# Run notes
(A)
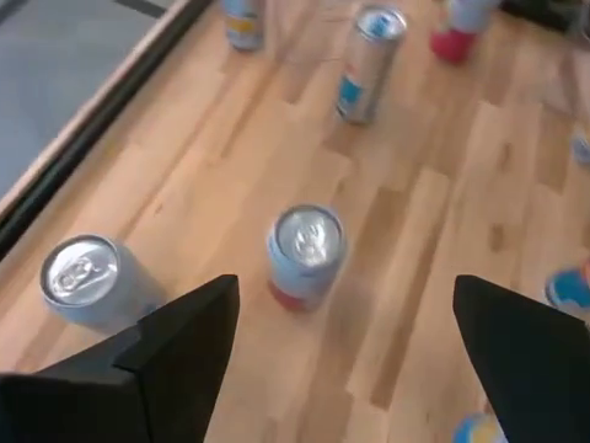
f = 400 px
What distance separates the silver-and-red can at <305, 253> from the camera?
~30.1cm
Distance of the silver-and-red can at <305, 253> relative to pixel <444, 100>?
~36.0cm
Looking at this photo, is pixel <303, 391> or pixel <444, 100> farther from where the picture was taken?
Pixel <444, 100>
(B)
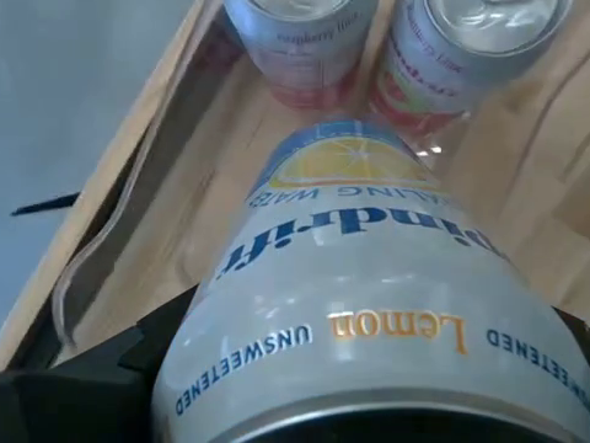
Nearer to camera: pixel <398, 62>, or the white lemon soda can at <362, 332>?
The white lemon soda can at <362, 332>
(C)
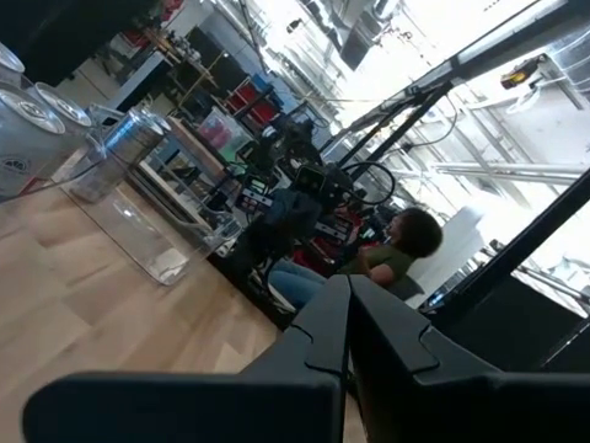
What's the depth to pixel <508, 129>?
~417.8cm
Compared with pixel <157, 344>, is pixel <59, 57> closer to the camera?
Nope
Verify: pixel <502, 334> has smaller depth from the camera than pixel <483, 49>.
Nope
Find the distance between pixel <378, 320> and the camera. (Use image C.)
~7.6cm
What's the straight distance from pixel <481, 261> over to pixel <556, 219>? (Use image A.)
~12.1cm
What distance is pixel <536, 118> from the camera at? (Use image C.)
~362.8cm
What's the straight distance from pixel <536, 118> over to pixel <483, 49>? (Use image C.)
~171.0cm
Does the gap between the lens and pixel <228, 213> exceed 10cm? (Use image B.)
Yep
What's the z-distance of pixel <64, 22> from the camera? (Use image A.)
~168.4cm
